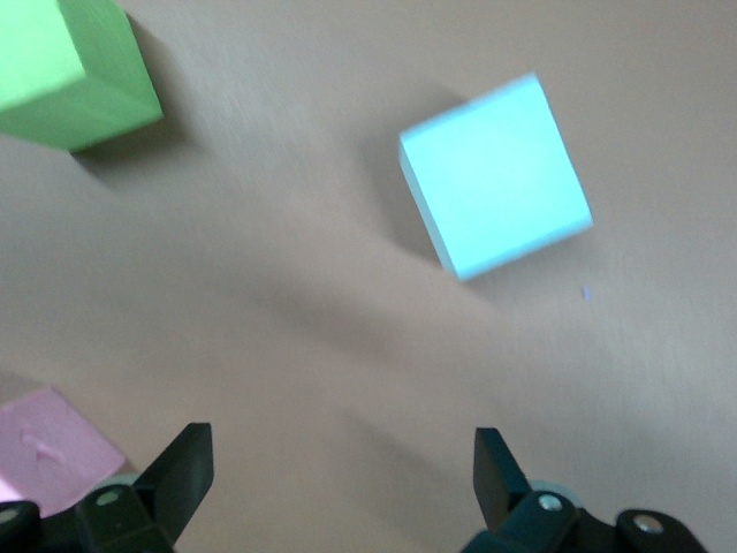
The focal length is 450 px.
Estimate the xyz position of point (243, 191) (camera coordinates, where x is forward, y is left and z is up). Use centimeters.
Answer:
(24.3, 7.0, 4.9)

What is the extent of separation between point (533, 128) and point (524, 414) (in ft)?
0.501

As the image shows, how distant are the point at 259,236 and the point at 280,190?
28 millimetres

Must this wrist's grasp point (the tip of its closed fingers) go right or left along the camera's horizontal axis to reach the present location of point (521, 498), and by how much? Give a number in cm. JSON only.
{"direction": "right", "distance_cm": 4.8}

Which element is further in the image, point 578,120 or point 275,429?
point 275,429

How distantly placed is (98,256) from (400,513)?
22.5 centimetres

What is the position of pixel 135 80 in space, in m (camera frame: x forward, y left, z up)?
(0.221, 0.118, 0.100)

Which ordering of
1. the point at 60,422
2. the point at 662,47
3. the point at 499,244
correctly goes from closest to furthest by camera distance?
the point at 499,244
the point at 662,47
the point at 60,422

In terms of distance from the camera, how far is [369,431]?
251mm

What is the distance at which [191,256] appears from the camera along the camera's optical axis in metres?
0.247

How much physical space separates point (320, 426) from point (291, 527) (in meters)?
0.064

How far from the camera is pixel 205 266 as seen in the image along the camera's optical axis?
0.812ft

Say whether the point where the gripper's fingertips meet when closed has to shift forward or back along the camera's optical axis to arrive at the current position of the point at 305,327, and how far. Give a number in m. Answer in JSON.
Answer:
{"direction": "forward", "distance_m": 0.083}

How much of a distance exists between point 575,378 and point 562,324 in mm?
31

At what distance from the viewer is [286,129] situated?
0.783ft

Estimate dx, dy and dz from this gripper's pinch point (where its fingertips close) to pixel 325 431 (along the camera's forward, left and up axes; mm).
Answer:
(88, 16, -23)

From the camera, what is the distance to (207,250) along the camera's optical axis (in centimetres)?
24.7

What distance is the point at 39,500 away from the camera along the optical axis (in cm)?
20.8

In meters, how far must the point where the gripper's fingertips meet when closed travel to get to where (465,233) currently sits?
0.096

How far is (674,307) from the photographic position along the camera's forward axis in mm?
236

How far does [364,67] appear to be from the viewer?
0.234m

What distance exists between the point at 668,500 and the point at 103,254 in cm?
34.5

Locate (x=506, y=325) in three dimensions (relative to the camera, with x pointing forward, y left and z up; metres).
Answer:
(0.242, -0.073, -0.024)

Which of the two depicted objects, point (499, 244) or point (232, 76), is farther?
point (232, 76)

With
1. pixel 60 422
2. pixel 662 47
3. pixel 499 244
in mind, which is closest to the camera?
pixel 499 244

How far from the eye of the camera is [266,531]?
26.0 centimetres
